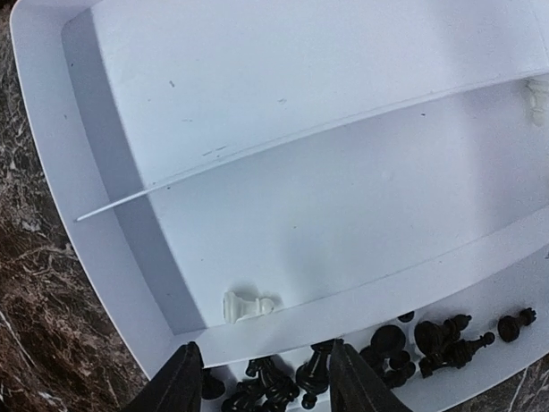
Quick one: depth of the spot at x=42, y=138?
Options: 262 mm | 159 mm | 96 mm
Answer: 96 mm
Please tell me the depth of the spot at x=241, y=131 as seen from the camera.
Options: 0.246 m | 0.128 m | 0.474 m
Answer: 0.128 m
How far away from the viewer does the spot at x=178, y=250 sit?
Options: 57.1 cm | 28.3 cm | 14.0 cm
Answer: 14.0 cm
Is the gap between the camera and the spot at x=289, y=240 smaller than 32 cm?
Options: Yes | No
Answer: Yes
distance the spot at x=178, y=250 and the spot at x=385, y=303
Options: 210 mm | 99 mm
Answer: 99 mm
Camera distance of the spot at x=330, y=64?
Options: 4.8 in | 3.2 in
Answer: 4.8 in
